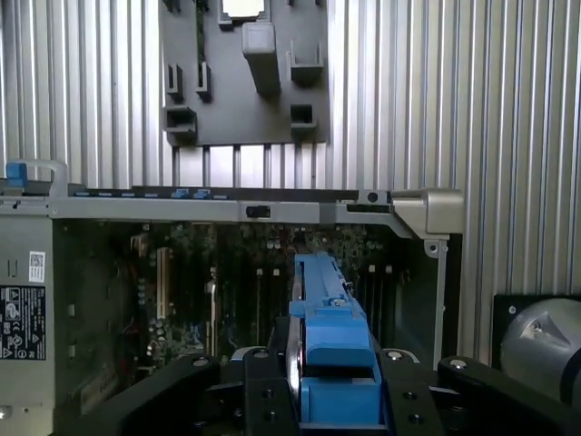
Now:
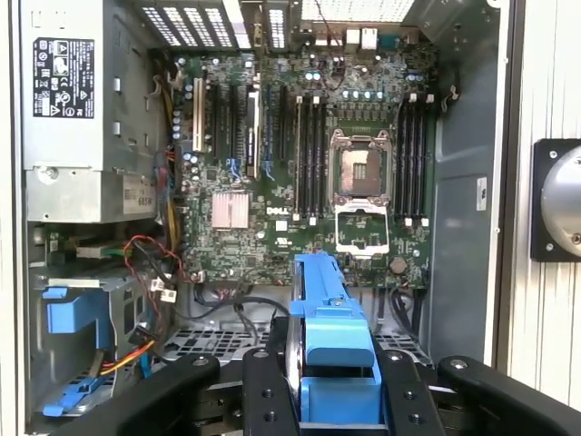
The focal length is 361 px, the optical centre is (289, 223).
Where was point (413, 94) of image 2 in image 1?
[372, 266]
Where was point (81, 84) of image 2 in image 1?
[32, 328]
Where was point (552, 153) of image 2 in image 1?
[511, 308]
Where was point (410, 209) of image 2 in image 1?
hidden
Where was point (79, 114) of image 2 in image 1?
[31, 356]
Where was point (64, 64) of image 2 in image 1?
[16, 310]
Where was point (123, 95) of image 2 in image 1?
[79, 313]
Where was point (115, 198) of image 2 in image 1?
[72, 416]
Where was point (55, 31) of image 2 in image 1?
[7, 279]
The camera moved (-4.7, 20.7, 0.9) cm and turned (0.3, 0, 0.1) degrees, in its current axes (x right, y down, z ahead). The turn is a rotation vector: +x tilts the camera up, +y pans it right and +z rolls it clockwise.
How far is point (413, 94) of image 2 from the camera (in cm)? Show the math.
In image 1: (372, 266)
Lens distortion: small
With the camera's turn undone = (372, 266) rotated by (-0.3, 0, -0.1) degrees = (372, 268)
Shift in y = 268 - 94 = 174 px
Pixels from centre = 268 - 223 = 45 px
Depth = (focal length * move down - pixels from centre * move ahead) / shift = (361 * 20.7 - 45 * 0.9) / 174 = (7472.7 - 40.5) / 174 = 7432.2 / 174 = 42.7 cm
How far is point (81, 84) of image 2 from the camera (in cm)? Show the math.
In image 1: (32, 328)
Lens distortion: small
With the camera's turn undone = (32, 328) rotated by (-0.3, 0, -0.1) degrees = (32, 331)
Shift in y = 331 - 84 = 247 px
Pixels from centre = 331 - 223 = 108 px
Depth = (focal length * move down - pixels from centre * move ahead) / shift = (361 * 20.7 - 108 * 0.9) / 247 = (7472.7 - 97.2) / 247 = 7375.5 / 247 = 29.9 cm
